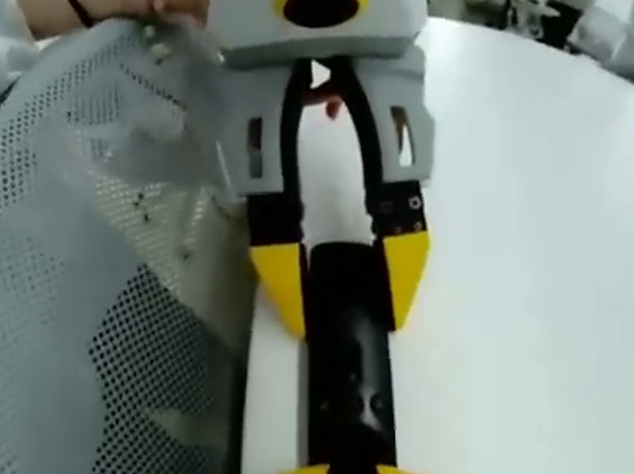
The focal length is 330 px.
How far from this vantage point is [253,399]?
0.457 ft

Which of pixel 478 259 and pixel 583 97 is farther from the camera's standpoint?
pixel 583 97

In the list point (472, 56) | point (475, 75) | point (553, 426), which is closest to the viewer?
point (553, 426)

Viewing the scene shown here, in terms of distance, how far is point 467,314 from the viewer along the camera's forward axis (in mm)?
158

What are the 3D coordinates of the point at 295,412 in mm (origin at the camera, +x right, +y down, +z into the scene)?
(-11, 79, 135)

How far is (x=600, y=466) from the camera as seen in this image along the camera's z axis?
0.093m

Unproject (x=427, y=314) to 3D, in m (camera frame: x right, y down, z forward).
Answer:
(0.057, 0.039, 0.161)

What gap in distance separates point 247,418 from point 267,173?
0.110m

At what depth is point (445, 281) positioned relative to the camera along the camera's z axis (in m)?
0.172

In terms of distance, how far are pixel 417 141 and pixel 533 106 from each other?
29.4 cm

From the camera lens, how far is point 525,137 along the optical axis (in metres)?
0.262

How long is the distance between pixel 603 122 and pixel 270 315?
48.3 centimetres

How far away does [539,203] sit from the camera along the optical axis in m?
0.207

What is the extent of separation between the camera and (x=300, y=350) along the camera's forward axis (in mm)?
153

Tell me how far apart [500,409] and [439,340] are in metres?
0.048

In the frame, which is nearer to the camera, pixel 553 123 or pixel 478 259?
pixel 478 259

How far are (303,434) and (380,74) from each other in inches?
6.34

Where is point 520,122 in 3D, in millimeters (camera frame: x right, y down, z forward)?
(201, -130, 280)

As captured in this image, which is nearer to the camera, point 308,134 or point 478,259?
point 478,259

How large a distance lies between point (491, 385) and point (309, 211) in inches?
5.76

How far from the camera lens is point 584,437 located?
0.348 ft

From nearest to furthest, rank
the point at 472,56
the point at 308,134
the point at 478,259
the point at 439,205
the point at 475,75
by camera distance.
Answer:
the point at 478,259
the point at 439,205
the point at 308,134
the point at 475,75
the point at 472,56

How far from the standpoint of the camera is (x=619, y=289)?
0.158m
